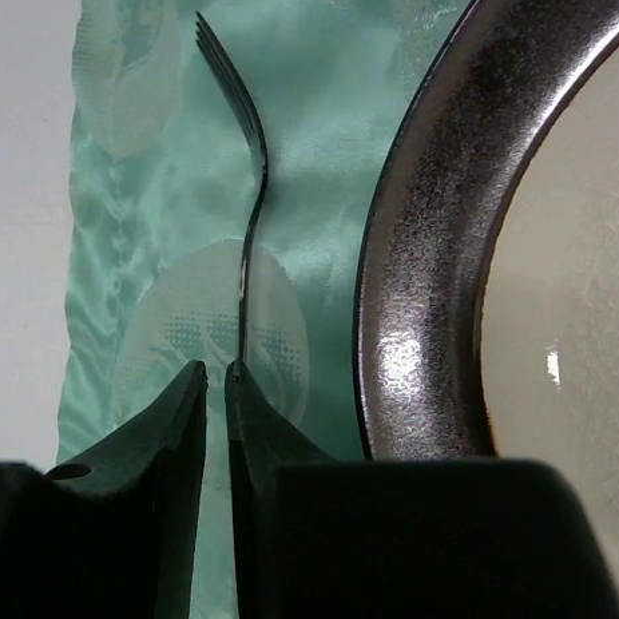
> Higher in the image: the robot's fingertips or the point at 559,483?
the robot's fingertips
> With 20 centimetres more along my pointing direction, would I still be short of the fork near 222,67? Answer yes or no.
no
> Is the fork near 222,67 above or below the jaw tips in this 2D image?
above
